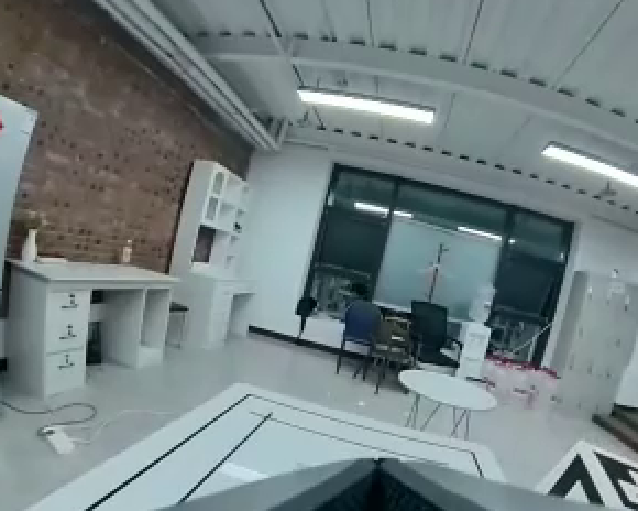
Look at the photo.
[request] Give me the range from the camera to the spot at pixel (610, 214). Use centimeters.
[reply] That's 352.3 cm.
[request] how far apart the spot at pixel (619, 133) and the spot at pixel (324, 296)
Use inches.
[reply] roughly 148.3 in
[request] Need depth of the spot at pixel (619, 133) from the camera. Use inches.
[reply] I'd say 76.8 in.
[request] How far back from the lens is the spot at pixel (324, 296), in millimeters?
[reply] Estimated at 4526 mm.
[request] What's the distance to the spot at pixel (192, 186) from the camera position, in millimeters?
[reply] 3479 mm from the camera.
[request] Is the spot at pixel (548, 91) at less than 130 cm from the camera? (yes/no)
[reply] No.
